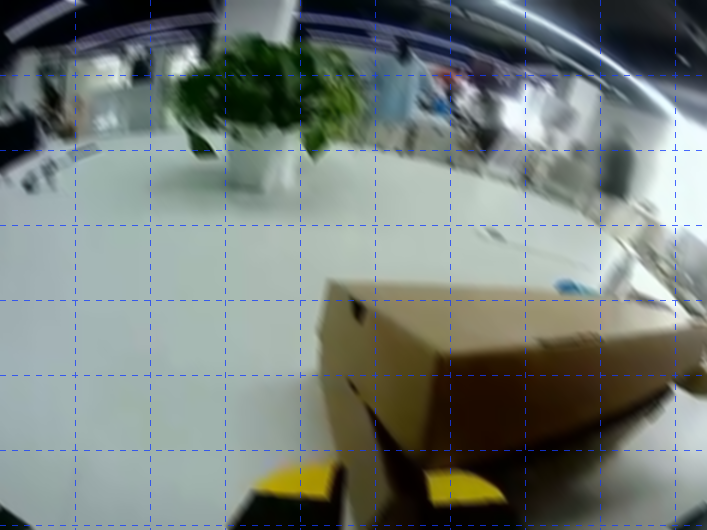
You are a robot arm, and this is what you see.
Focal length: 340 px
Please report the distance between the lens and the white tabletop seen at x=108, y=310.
0.293 m

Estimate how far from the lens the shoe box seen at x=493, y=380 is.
0.095 m

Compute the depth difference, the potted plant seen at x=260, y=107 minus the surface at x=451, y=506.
0.418 m

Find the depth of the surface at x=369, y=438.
0.131 m

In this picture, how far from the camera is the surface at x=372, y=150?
1.102 m

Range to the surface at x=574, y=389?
0.107 m

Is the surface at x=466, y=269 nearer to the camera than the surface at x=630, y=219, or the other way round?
the surface at x=466, y=269

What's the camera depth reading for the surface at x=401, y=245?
0.520 m

